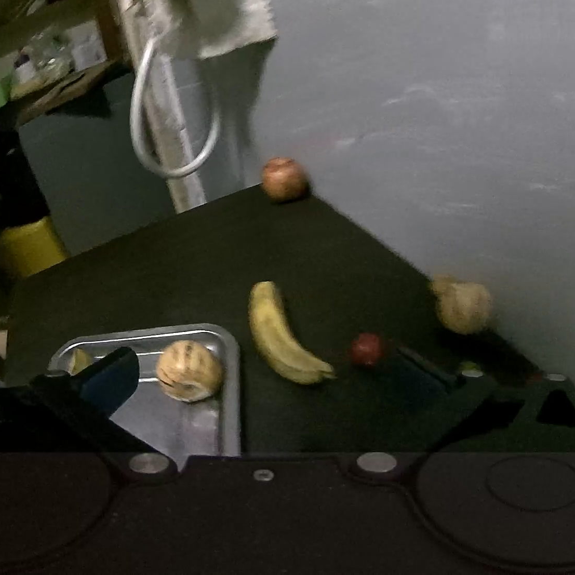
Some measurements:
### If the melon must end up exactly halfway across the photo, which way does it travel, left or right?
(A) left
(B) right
B

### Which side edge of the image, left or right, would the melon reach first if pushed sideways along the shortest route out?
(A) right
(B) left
B

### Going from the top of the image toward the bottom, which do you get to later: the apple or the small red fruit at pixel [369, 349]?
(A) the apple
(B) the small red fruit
B

